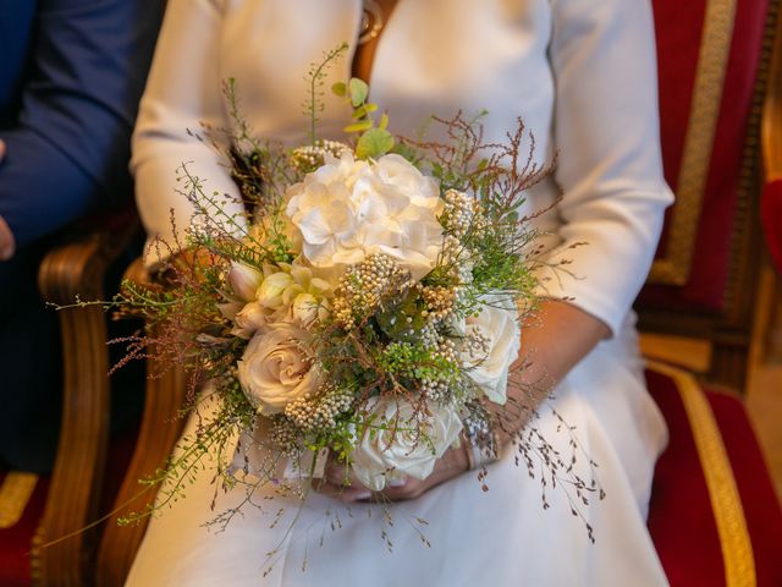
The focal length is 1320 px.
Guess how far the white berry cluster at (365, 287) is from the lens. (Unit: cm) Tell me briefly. Depth: 97.8 centimeters.
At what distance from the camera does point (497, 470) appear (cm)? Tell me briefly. I'd say 119.5 centimeters.
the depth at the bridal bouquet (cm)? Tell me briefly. It's about 98.5 centimeters away.
